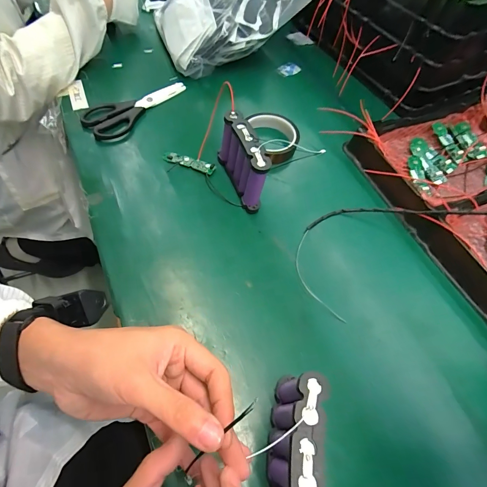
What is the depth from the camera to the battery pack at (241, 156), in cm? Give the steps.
Opposite edges: (227, 112), (253, 213)
Physical size across the line of sight ~ 13.8 cm
Size in the image = sqrt((253 - 227)**2 + (213 - 112)**2) = 104 px
Focal length ~ 300 px
Depth = focal length * physical size / size in the image = 300 * 13.8 / 104 = 39.8 cm
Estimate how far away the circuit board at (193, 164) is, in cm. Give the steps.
Opposite edges: (166, 154), (214, 171)
Physical size across the line of sight ~ 7.6 cm
Size in the image = sqrt((214 - 166)**2 + (171 - 154)**2) = 51 px
Depth = focal length * physical size / size in the image = 300 * 7.6 / 51 = 44.7 cm
